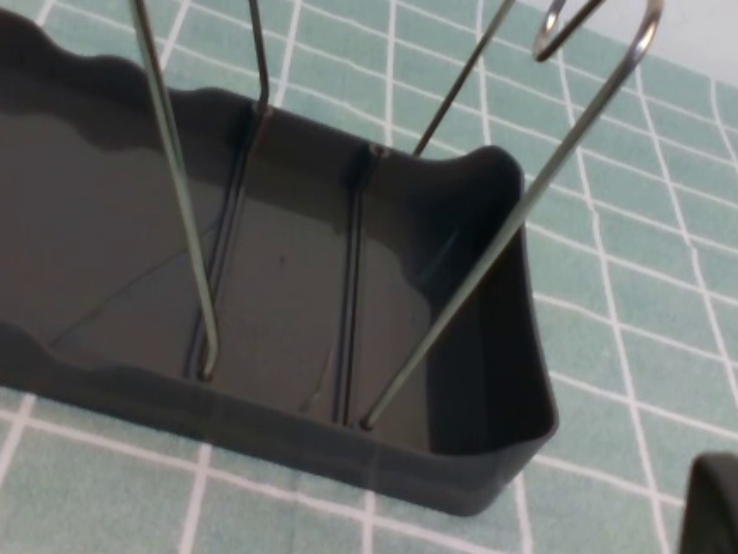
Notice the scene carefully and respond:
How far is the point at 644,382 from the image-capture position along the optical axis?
407 millimetres

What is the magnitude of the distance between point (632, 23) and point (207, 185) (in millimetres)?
356

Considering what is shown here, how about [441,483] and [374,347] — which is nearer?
[441,483]

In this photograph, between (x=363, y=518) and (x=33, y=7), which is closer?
(x=363, y=518)

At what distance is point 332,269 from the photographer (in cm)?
37.7

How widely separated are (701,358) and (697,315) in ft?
0.09

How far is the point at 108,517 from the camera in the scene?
10.64 inches

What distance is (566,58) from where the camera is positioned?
587 millimetres

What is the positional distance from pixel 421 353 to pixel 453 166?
162 millimetres

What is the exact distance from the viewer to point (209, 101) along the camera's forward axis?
0.39 m

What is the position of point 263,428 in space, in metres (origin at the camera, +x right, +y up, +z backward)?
(-0.029, -0.042, -0.289)

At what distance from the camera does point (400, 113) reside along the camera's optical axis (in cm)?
47.2

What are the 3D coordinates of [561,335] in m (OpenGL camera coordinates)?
(0.075, -0.023, -0.405)

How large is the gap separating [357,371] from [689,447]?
0.13 metres

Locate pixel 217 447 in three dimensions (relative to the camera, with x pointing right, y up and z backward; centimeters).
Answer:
(-4.3, -4.9, -29.7)

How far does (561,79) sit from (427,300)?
22.8 cm

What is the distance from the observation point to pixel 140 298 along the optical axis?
0.33 meters

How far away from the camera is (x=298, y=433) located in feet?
0.95

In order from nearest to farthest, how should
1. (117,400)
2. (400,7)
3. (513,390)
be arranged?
(117,400) → (513,390) → (400,7)

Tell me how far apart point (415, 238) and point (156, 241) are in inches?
4.27

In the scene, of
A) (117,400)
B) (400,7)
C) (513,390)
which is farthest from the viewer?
(400,7)

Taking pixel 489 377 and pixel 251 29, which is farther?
pixel 251 29

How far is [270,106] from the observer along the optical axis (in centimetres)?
39.0
